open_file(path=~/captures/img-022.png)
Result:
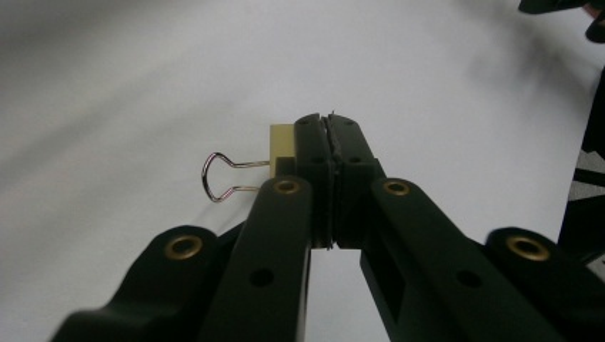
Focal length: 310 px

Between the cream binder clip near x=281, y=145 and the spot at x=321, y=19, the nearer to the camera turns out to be the cream binder clip near x=281, y=145.
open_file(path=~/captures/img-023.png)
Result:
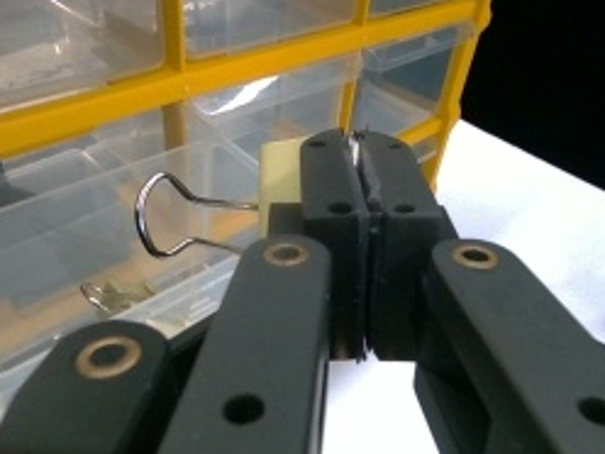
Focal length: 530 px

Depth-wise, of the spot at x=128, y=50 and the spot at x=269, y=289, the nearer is the spot at x=269, y=289.
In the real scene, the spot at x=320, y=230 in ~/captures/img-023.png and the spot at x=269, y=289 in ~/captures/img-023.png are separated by 0.8 inches, point to point.
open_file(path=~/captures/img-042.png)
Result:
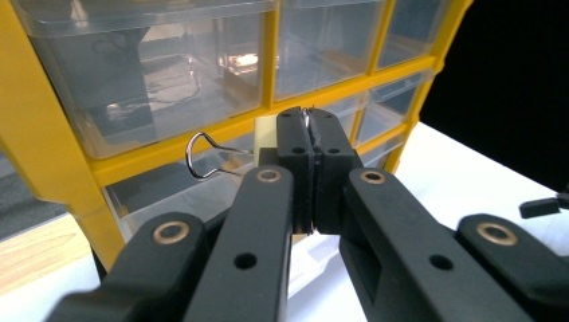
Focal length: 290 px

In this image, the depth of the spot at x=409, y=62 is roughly 12.7 inches.
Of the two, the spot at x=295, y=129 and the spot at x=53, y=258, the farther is the spot at x=53, y=258.
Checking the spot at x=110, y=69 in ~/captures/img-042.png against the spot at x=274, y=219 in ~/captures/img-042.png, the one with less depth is the spot at x=274, y=219 in ~/captures/img-042.png.
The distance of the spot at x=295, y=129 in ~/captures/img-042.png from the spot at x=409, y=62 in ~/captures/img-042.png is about 10.7 inches.
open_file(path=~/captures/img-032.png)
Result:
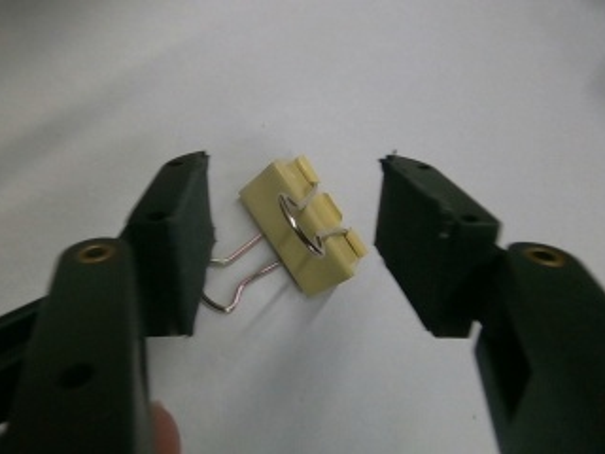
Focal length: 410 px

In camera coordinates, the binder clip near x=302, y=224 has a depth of 4.9 inches.
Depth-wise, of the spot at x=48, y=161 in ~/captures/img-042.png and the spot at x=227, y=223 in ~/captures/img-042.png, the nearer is the spot at x=227, y=223 in ~/captures/img-042.png.
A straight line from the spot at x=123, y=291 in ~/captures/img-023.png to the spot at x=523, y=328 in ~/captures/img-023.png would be 9.3 inches long.
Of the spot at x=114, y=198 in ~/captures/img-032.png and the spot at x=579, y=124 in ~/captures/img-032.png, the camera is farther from the spot at x=579, y=124 in ~/captures/img-032.png.
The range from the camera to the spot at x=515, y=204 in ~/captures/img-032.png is 7.6 inches.
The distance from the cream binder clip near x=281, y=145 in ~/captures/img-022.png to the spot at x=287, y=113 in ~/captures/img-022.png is 2.3 inches.
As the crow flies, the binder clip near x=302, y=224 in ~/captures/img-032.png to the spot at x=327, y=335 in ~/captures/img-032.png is 1.6 inches.
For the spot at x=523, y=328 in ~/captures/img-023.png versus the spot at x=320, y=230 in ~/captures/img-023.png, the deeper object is the spot at x=320, y=230 in ~/captures/img-023.png.
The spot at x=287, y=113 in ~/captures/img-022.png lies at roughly 6.9 inches from the camera.
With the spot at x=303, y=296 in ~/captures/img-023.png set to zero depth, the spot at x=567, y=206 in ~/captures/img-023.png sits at 19.6 inches.
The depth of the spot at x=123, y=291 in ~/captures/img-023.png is 10.6 inches.
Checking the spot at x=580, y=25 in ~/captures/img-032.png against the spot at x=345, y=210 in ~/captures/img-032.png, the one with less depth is the spot at x=345, y=210 in ~/captures/img-032.png.
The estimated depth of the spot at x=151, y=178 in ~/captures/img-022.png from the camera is 5.3 inches.
